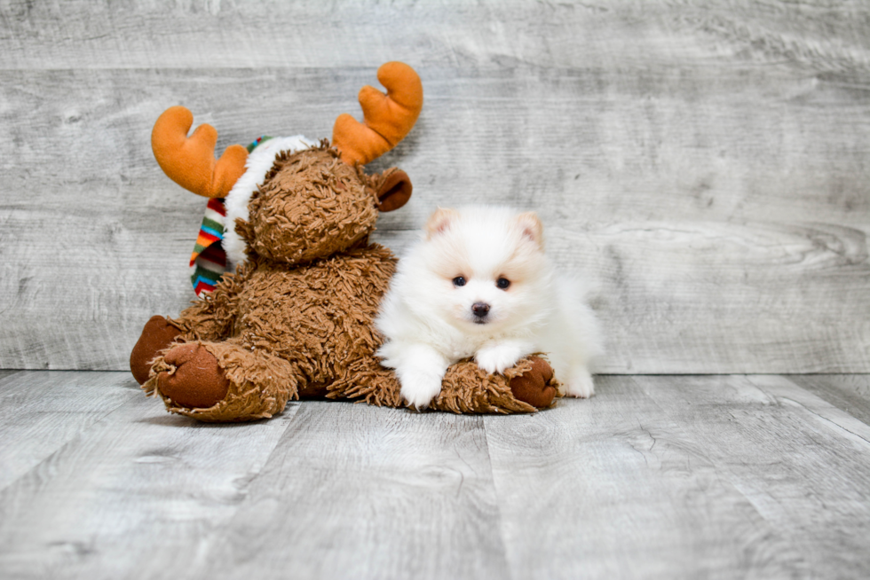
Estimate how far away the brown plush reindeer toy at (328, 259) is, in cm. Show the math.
Edge pixels: (129, 366), (550, 366)
Real size ≈ 31.0 cm
Apparent size = 550 - 129 = 421 px
Focal length ≈ 830 px
Depth = focal length × real size / apparent size = 830 × 31.0 / 421 = 61.1 cm
